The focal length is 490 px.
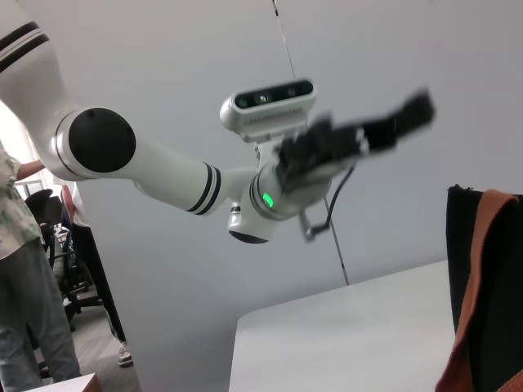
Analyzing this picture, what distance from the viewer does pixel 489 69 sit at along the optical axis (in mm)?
814

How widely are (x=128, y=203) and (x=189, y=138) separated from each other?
15.4 centimetres

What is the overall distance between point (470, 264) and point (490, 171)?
0.600 meters

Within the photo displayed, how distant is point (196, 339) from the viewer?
2.873 feet

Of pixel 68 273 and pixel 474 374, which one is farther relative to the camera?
pixel 68 273

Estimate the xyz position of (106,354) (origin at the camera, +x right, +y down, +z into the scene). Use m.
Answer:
(-0.916, 0.901, 2.851)

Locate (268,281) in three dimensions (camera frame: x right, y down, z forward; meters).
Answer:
(0.004, 0.148, 0.863)

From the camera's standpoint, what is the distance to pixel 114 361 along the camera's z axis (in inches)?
106.60

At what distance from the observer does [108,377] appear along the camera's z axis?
2.500 meters

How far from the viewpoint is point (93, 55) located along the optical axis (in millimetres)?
821

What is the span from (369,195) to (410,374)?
0.385 m

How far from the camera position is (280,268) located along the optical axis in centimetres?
86.0

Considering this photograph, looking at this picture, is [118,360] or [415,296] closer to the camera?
[415,296]

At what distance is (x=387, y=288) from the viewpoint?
0.773 meters

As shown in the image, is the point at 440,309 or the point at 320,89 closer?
the point at 440,309

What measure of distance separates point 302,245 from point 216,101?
286mm

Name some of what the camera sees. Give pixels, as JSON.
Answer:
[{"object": "person", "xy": [25, 268]}]

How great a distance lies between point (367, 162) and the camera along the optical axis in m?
0.836
